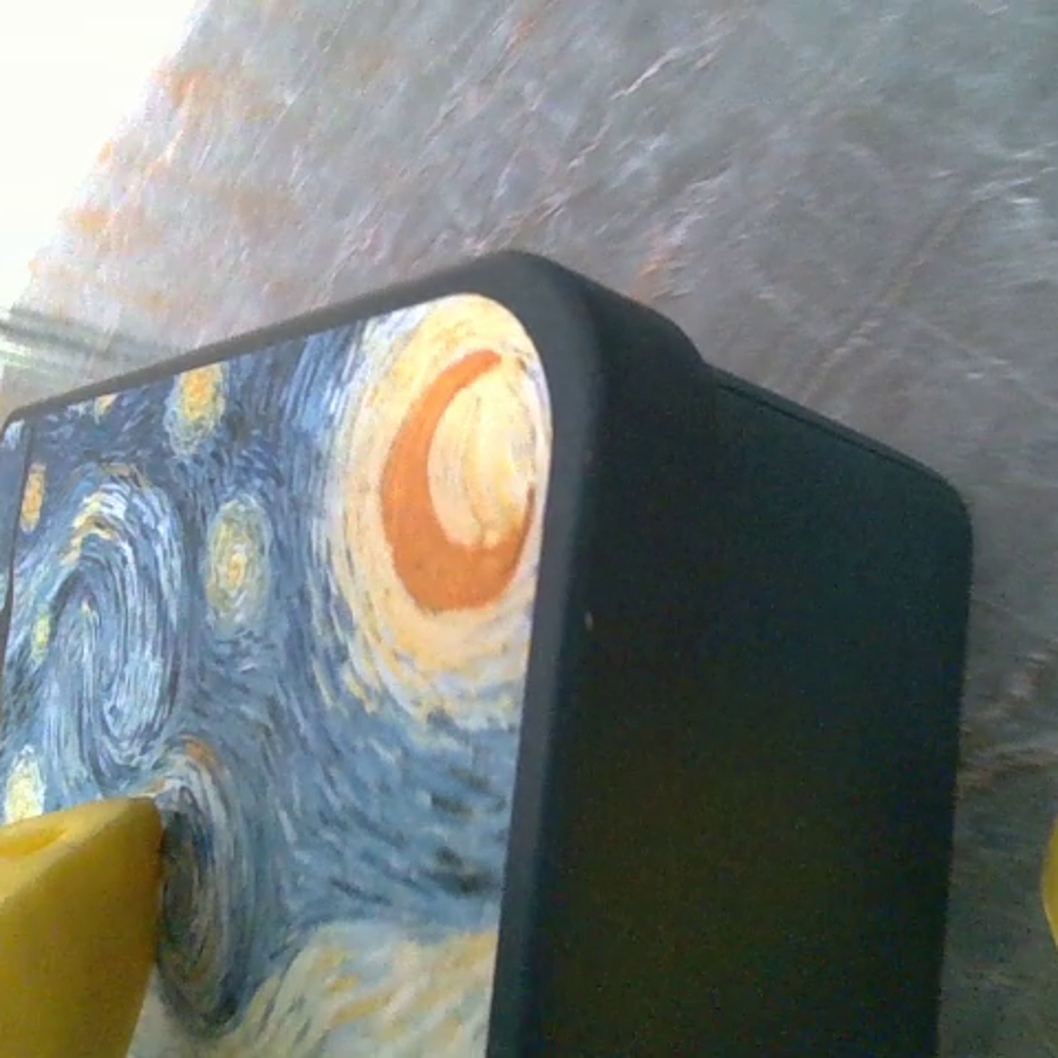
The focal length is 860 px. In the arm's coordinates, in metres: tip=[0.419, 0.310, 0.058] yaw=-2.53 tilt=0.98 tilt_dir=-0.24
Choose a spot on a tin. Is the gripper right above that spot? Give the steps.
Tin: at (737, 728)
Spot straight below the gripper: (616, 845)
Gap right in the picture ~ 0.022 m
Gap up in the picture ~ 0.013 m
Picture right, in the arm's axes = (cos(yaw), sin(yaw)) = (cos(-2.53), sin(-2.53)) = (-0.819, -0.574)
Picture up, in the arm's axes = (-sin(yaw), cos(yaw)) = (0.574, -0.819)
Move = gap right * picture right + gap up * picture up = 0.022 * (-0.819, -0.574) + 0.013 * (0.574, -0.819) = (-0.011, -0.023) m
Goal = tip + move = (0.419, 0.310) + (-0.011, -0.023) = (0.408, 0.287) m
Distance to move = sqrt((-0.011)**2 + (-0.023)**2) = 0.025 m
Lined up (within 0.02 m)? 0.025 >= 0.02, so no
